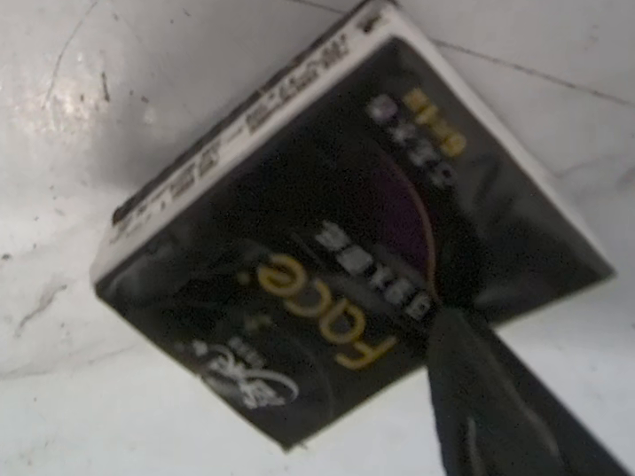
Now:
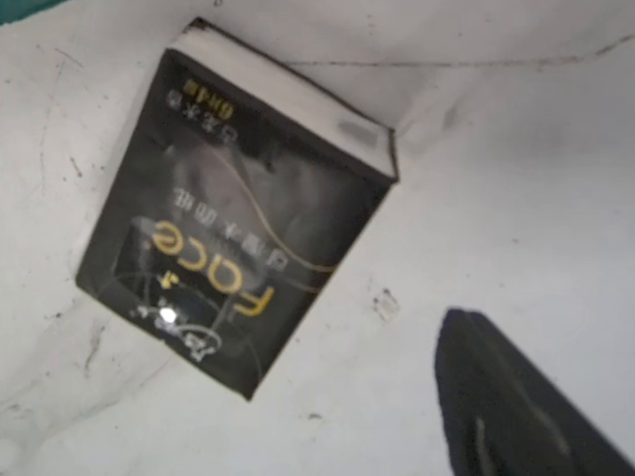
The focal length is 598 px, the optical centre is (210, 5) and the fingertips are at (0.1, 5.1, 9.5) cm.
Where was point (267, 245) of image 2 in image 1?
[415, 292]
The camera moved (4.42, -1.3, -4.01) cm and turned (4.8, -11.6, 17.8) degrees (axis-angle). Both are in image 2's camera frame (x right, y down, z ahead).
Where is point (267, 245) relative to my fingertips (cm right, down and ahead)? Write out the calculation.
Same point in image 1: (415, 292)
Lens distortion: small
Corrected for the turn = (415, 292) rotated by (-4.8, 11.6, -17.8) degrees = (678, 283)
Disparity in x = 678 - 267 = 411 px
Pixels from centre = 678 - 210 = 468 px
Depth = (focal length * move right - pixels from centre * move ahead) / disparity = (598 * 4.42 - 468 * (-4.01)) / 411 = (2643.16 - (-1876.68)) / 411 = 4519.84 / 411 = 11.0 cm
Right of the camera: about 1.1 cm
Down from the camera: about 4.1 cm
From the fingertips = (right, down, depth) - fingertips = (1.1, 4.1, 11.0) - (0.1, 5.1, 9.5) = (1.0, -1.0, 1.5) cm
Between the fingers? no
